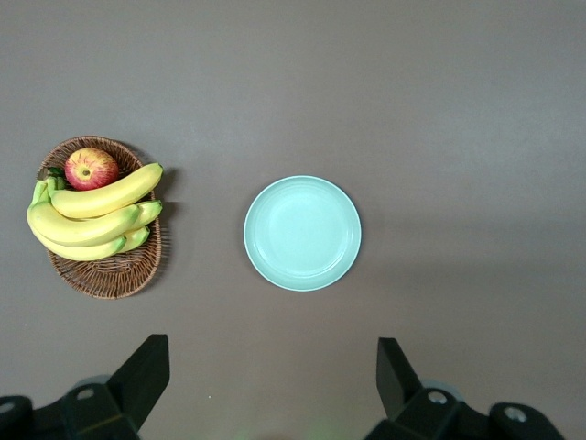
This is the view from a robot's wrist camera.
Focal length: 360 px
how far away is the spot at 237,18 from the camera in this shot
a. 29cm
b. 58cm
b
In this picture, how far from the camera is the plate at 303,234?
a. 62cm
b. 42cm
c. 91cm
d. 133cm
a
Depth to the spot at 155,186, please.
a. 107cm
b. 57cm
b
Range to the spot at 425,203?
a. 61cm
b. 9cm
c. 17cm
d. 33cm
a
